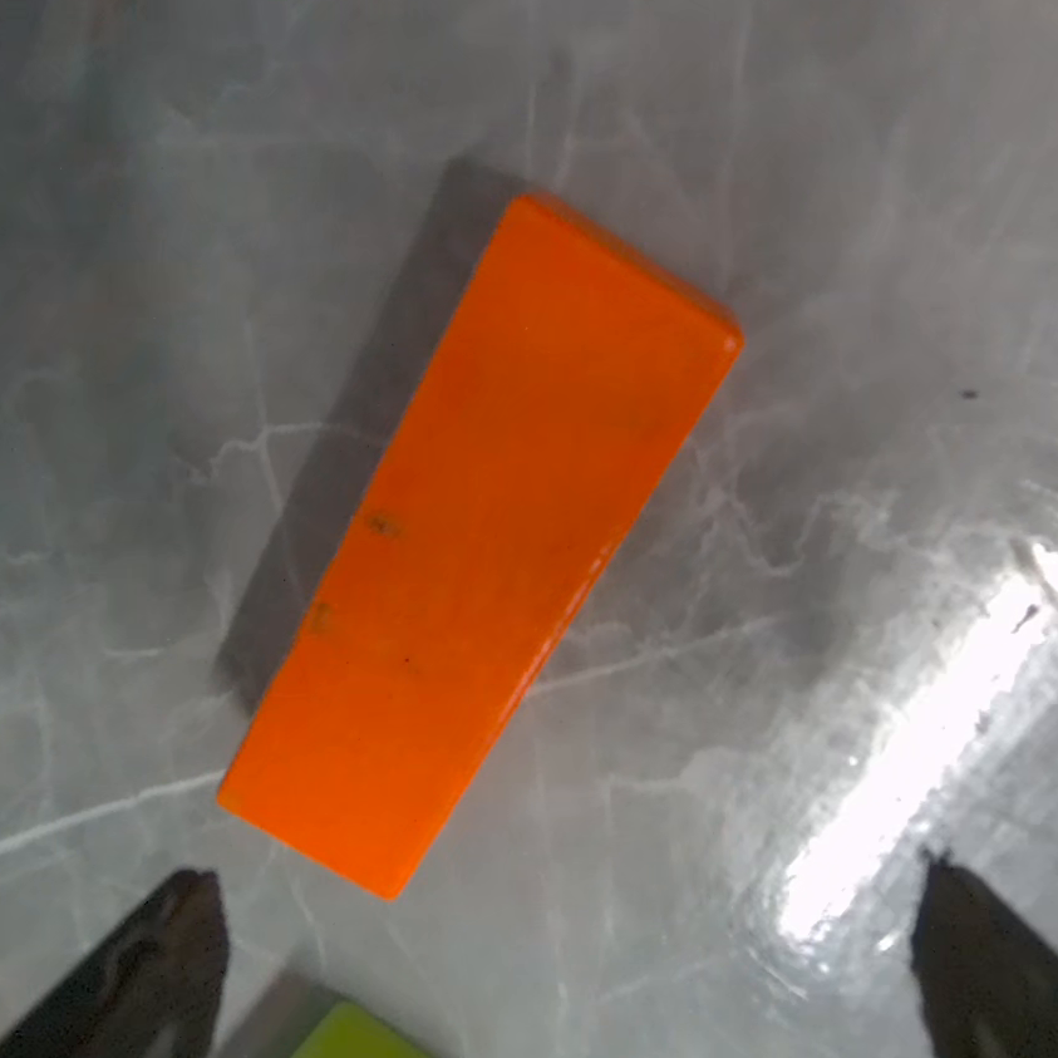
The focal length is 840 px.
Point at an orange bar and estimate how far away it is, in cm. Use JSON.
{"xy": [579, 367], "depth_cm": 9.6}
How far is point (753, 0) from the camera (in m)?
0.097
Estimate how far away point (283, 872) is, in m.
0.142
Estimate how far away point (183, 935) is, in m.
0.099
